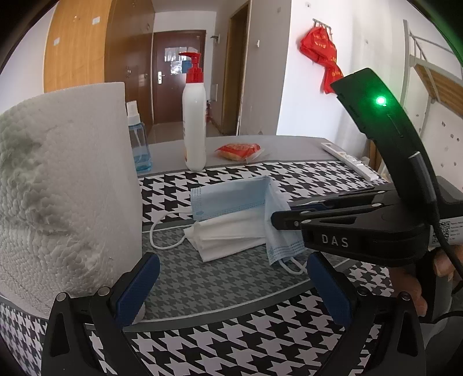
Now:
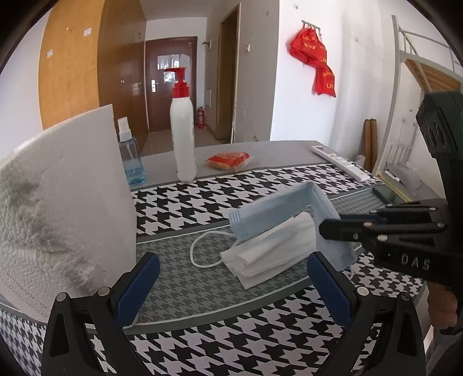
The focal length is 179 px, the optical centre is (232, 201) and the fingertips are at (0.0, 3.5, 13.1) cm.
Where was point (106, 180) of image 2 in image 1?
[114, 160]
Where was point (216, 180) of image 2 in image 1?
[226, 171]
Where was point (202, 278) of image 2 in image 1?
[213, 271]
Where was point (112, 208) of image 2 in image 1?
[118, 191]
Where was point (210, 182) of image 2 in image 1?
[220, 171]
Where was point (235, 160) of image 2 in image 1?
[246, 151]
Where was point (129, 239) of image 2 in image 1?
[135, 227]
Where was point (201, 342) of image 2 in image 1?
[212, 342]
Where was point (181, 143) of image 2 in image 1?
[192, 129]
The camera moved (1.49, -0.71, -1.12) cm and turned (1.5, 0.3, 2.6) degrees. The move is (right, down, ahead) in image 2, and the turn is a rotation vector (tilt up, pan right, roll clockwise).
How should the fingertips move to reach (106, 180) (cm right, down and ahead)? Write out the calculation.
Same point in image 1: (114, 160)
Lens distortion: too large to triangulate
Estimated depth ≈ 12.6 cm
Right of the camera ≈ -10.9 cm
Down from the camera ≈ -1.9 cm
Offset = (right, down, depth) - fingertips = (-10.9, -1.9, 12.6) - (0.0, 3.5, 13.1) = (-10.9, -5.4, -0.5) cm
Would the fingertips close on that exact spot? no
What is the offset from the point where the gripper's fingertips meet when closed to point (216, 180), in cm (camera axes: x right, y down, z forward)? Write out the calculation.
Same point in image 1: (226, 171)
Lens distortion: small
Corrected for the turn = (226, 171) rotated by (-1.5, -0.3, -2.6) degrees = (224, 176)
Disparity in x = 224 - 216 = 8 px, too small to triangulate
Estimated depth ≈ 31.7 cm
Right of the camera ≈ -3.0 cm
Down from the camera ≈ -3.7 cm
Offset = (right, down, depth) - fingertips = (-3.0, -3.7, 31.7) - (0.0, 3.5, 13.1) = (-3.0, -7.2, 18.6) cm
Would the fingertips close on that exact spot? no
